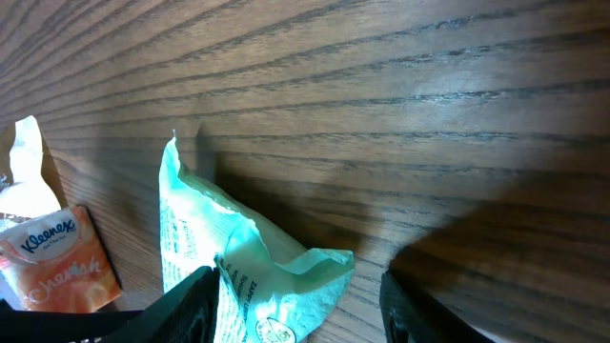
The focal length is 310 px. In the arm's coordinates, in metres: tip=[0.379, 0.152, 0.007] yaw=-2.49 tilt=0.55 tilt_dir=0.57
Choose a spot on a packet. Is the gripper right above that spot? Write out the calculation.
Packet: pixel (284, 281)
Spot straight below the gripper: (301, 283)
Offset right in the image ≈ -0.002 m
Offset up in the image ≈ 0.006 m
Image right, in the arm's axes = (cos(yaw), sin(yaw)) = (cos(-2.49), sin(-2.49)) = (-0.795, -0.606)
Image up, in the arm's axes = (-sin(yaw), cos(yaw)) = (0.606, -0.795)
Move = offset right * image right + offset up * image up = -0.002 * (-0.795, -0.606) + 0.006 * (0.606, -0.795) = (0.005, -0.004) m
Goal = tip + move = (0.379, 0.152) + (0.005, -0.004) = (0.384, 0.148) m
Distance to move = sqrt(0.005^2 + (-0.004)^2) = 0.006 m
Lined up (within 0.02 m)? 0.006 < 0.02, so yes
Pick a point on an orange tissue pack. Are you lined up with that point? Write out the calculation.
Orange tissue pack: pixel (55, 268)
Spot straight below the gripper: (301, 283)
Offset right in the image ≈ -0.185 m
Offset up in the image ≈ -0.069 m, after correcting for the viewing angle (in raw pixels, the point is above the landing spot)
Image right, in the arm's axes = (cos(yaw), sin(yaw)) = (cos(-2.49), sin(-2.49)) = (-0.795, -0.606)
Image up, in the arm's axes = (-sin(yaw), cos(yaw)) = (0.606, -0.795)
Move = offset right * image right + offset up * image up = -0.185 * (-0.795, -0.606) + (-0.069) * (0.606, -0.795) = (0.105, 0.167) m
Goal = tip + move = (0.379, 0.152) + (0.105, 0.167) = (0.484, 0.319) m
Distance to move = sqrt(0.105^2 + 0.167^2) = 0.197 m
Lined up (within 0.02 m)? 0.197 >= 0.02, so no
